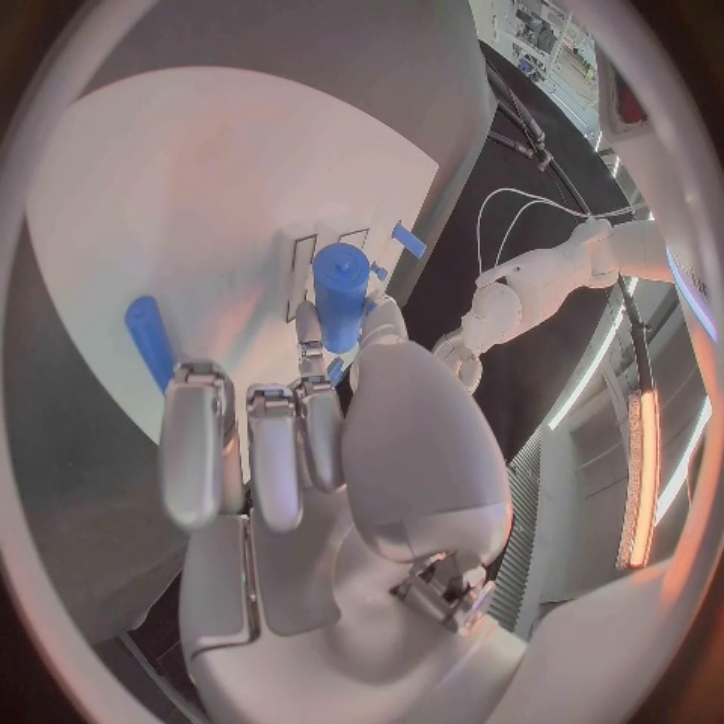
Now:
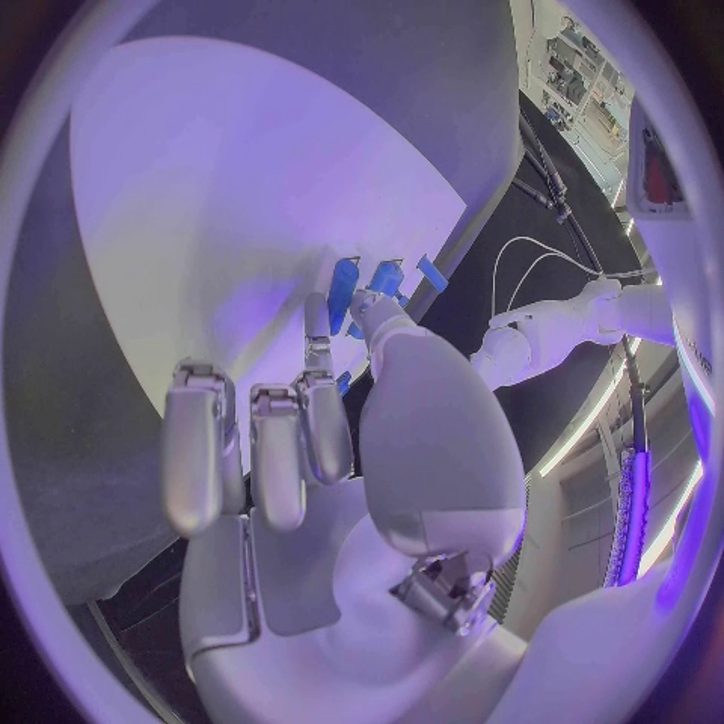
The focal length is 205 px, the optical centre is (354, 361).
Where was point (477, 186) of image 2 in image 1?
[448, 144]
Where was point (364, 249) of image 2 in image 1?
[325, 226]
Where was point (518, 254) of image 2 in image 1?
[501, 206]
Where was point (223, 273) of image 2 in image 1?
[181, 287]
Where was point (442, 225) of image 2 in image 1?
[414, 189]
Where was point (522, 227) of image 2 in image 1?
[503, 179]
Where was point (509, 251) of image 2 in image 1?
[491, 204]
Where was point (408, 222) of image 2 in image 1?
[372, 192]
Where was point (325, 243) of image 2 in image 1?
[281, 232]
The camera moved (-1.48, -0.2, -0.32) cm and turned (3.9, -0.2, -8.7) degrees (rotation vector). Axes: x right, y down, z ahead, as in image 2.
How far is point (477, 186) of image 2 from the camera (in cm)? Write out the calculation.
Match in image 1: (448, 144)
Lens distortion: too large to triangulate
Estimated depth: about 24.0 cm
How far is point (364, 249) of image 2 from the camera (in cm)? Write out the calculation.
Match in image 1: (325, 226)
Lens distortion: too large to triangulate
Estimated depth: about 14.4 cm
